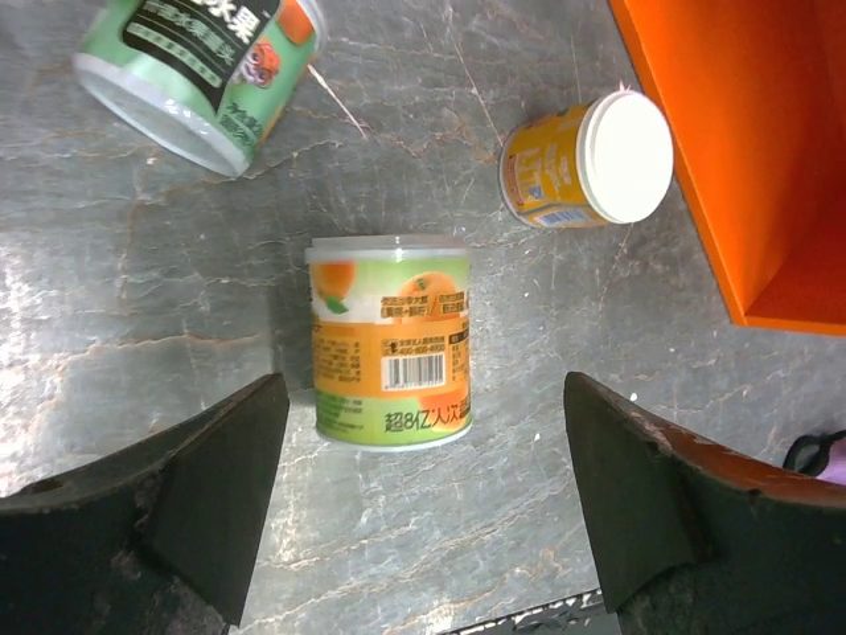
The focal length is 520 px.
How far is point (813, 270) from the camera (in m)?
0.436
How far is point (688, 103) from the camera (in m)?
0.376
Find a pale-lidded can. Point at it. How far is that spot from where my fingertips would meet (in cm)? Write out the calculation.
Where the fingertips would meet: pixel (422, 383), depth ≈ 14.9 cm
Pale-lidded can: pixel (591, 164), depth ≈ 25.3 cm
Forward = object depth - fingertip depth = 25.3 - 14.9 = 10.4 cm
Right of the fingertips ≈ 8.1 cm
Down from the fingertips ≈ -9.4 cm
Distance = √(forward² + right² + down²) = √(10.4² + 8.1² + (-9.4)²) = 16.2 cm
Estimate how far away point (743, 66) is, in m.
0.406
